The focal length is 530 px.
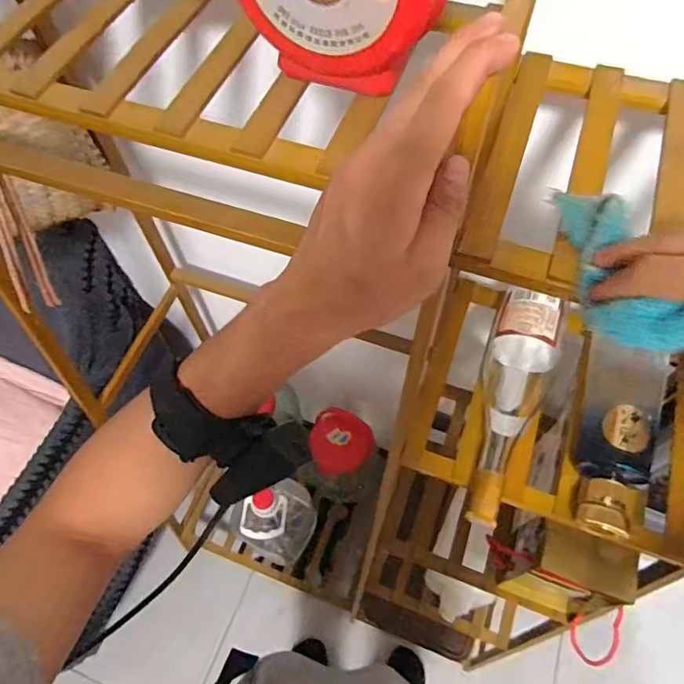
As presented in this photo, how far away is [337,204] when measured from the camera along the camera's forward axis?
25.4cm

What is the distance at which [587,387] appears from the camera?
1.856 feet

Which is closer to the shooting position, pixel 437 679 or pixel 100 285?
pixel 100 285

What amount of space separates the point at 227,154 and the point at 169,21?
150 mm

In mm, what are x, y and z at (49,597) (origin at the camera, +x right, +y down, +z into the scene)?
(-177, 155, 319)

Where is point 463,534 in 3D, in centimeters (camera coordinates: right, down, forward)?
(18.6, 29.6, 80.8)

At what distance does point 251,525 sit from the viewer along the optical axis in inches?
42.57

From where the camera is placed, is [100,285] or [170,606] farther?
[170,606]

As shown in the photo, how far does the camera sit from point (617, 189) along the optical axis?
1.613 feet

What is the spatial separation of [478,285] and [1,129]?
553 mm

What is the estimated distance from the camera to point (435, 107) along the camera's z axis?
0.23 metres

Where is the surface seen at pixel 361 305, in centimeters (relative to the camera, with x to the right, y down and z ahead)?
(1.0, -1.9, 26.7)

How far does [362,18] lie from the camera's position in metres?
0.28

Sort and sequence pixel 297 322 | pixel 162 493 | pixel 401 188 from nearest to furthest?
pixel 401 188
pixel 297 322
pixel 162 493

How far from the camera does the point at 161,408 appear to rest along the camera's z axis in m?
0.32

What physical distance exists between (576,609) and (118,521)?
62.3cm

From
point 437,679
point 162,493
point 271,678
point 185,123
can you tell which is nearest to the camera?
point 185,123

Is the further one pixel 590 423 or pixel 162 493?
pixel 590 423

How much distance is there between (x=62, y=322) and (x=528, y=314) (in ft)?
2.93

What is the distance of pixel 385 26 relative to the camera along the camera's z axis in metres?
0.28

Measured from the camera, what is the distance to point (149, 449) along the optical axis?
35.5 centimetres

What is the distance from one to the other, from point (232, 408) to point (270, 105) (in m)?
0.19

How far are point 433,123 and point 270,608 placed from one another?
1.50 meters
